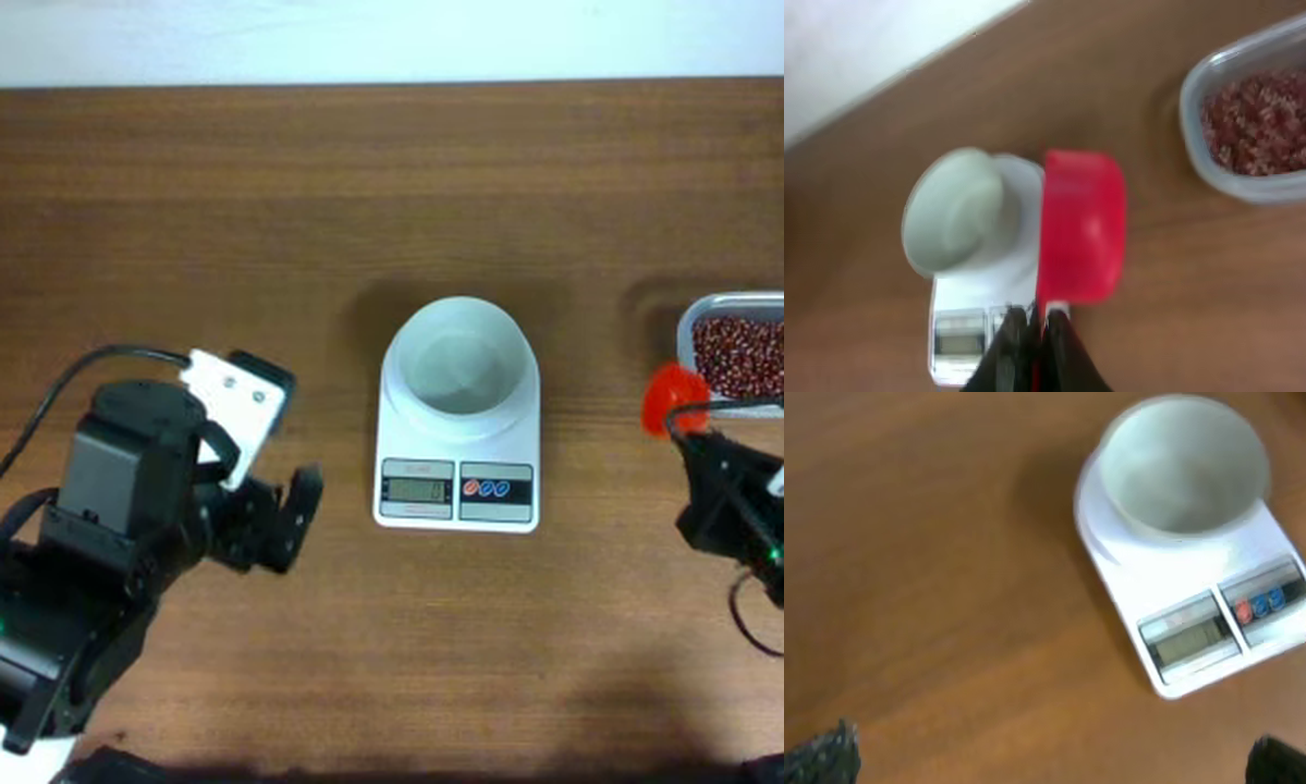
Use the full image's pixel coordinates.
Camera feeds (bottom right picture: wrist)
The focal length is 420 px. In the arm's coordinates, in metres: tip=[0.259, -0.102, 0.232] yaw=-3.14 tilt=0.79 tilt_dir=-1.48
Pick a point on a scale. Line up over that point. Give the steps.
Scale: pixel (1213, 620)
Going straight down, the gripper lands at: (1084, 753)
Error right in the image: about 0.103 m
Error up in the image: about 0.100 m
Image right, in the arm's axes = (cos(yaw), sin(yaw)) = (cos(-3.14), sin(-3.14)) = (-1.000, -0.002)
Image up, in the arm's axes = (-sin(yaw), cos(yaw)) = (0.002, -1.000)
Move = error right * image right + error up * image up = 0.103 * (-1.000, -0.002) + 0.100 * (0.002, -1.000) = (-0.103, -0.100) m
New position = tip + move = (0.259, -0.102) + (-0.103, -0.100) = (0.156, -0.202) m
Distance to move = sqrt((-0.103)^2 + (-0.100)^2) = 0.144 m
Already lined up (within 0.02 m)? 0.144 >= 0.02, so no
